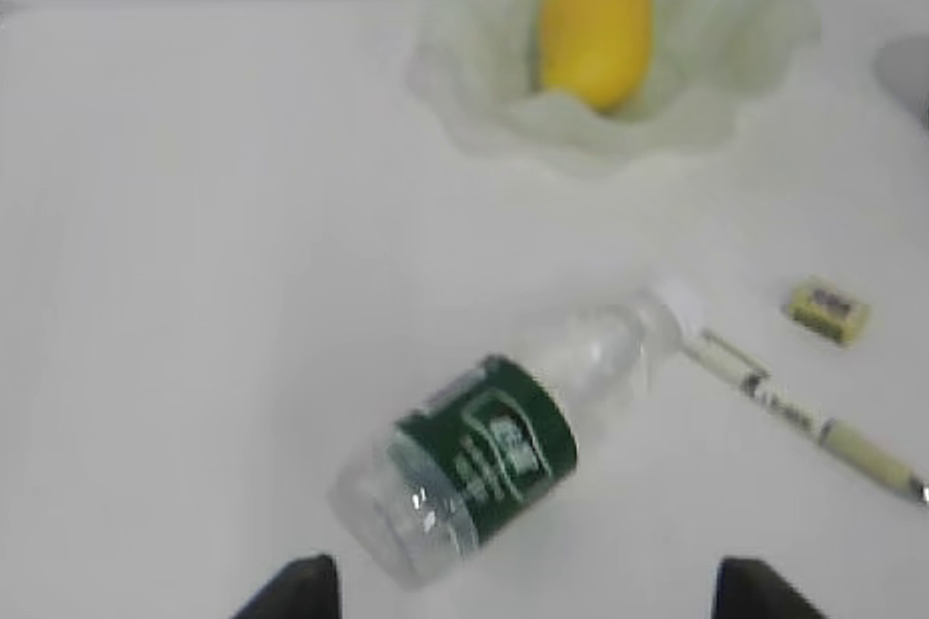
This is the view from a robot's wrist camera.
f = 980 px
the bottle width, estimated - 56 mm
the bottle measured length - 177 mm
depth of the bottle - 368 mm
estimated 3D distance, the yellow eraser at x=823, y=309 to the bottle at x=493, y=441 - 192 mm
